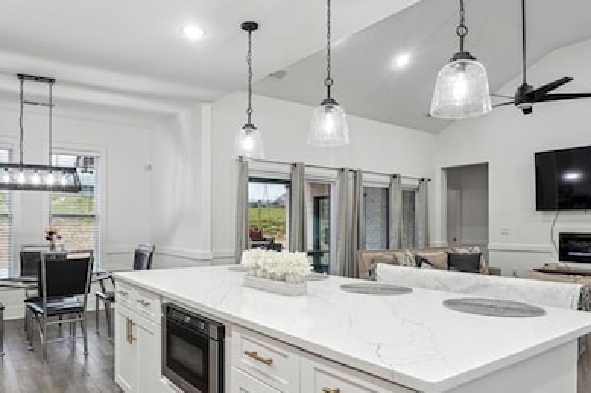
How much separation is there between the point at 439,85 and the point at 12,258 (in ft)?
18.6

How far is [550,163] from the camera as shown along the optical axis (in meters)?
7.19

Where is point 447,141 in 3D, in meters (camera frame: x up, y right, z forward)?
(0.99, 2.82, 8.77)

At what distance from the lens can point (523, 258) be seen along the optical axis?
751cm

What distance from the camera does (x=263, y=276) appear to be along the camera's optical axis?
2454 mm

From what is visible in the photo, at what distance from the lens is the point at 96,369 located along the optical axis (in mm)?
3644

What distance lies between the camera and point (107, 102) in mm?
5463

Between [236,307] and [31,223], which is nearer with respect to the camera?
[236,307]

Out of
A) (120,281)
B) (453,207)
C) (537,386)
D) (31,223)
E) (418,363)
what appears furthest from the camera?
(453,207)

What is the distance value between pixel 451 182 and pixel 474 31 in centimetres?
396

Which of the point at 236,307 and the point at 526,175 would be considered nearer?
the point at 236,307

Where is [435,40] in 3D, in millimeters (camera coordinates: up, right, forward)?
(1959, 1748, 6027)

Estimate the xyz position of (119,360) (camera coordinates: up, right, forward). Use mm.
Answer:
(-1193, -1281, 3026)

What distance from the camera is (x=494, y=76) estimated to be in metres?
7.48

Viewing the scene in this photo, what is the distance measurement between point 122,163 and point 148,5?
12.3 feet

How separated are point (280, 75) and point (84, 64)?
2.43 meters

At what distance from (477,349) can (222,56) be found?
3514mm

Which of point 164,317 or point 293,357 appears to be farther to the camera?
point 164,317

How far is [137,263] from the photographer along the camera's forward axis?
17.9 ft

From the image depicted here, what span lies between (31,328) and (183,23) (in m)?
3.50

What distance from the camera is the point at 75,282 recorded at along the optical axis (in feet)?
13.6

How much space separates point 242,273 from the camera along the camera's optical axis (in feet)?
10.2

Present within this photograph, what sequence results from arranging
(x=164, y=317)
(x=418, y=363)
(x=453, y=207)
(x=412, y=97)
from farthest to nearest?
1. (x=453, y=207)
2. (x=412, y=97)
3. (x=164, y=317)
4. (x=418, y=363)
